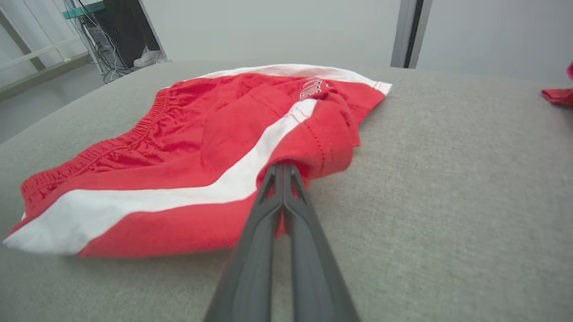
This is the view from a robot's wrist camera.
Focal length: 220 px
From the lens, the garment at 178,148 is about 0.225 metres away.
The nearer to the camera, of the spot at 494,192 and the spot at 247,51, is the spot at 494,192.
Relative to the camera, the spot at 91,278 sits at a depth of 0.149 metres.
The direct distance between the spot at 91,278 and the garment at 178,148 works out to 0.127 metres.
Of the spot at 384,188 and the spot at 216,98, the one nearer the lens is the spot at 384,188.
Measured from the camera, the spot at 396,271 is 0.121 metres away.
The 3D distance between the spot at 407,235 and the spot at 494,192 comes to 0.073 metres.
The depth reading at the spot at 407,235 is 0.134 metres.
